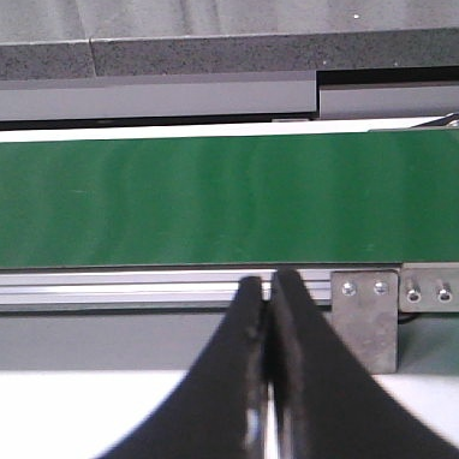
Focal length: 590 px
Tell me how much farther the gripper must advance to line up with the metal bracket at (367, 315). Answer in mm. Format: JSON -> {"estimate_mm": 159}
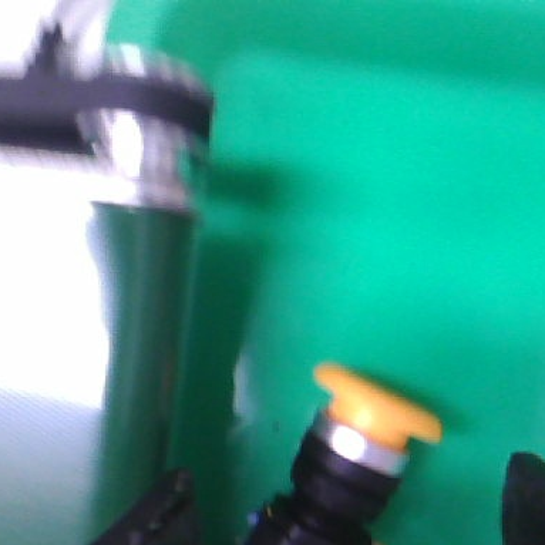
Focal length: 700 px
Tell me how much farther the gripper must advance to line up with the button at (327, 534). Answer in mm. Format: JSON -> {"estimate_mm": 53}
